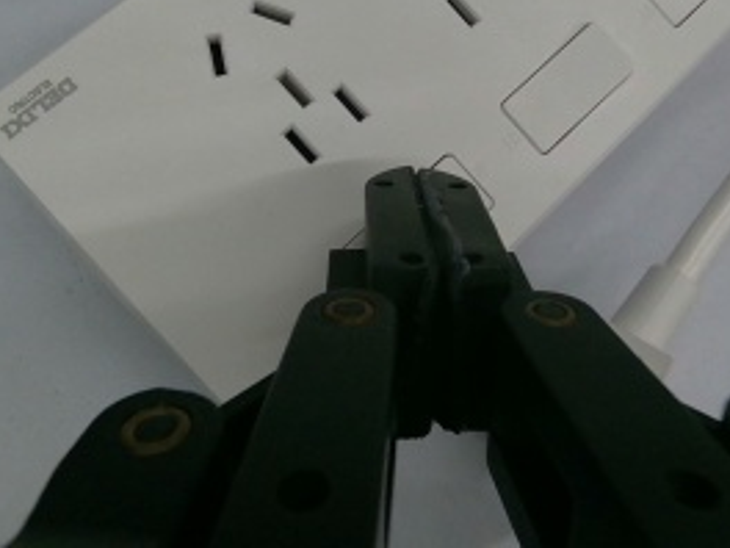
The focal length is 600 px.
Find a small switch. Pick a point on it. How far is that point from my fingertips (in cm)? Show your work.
Where the fingertips would meet: pixel (427, 256), depth ≈ 11.4 cm
Small switch: pixel (576, 78), depth ≈ 12.6 cm
Ahead = object depth - fingertip depth = 12.6 - 11.4 = 1.2 cm
Right of the fingertips ≈ 3.3 cm
Down from the fingertips ≈ -3.6 cm
Distance = √(ahead² + right² + down²) = √(1.2² + 3.3² + (-3.6)²) = 5.0 cm
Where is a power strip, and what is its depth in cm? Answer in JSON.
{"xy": [454, 29], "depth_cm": 12.3}
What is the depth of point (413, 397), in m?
0.082
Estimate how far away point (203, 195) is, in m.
0.110
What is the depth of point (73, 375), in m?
0.125
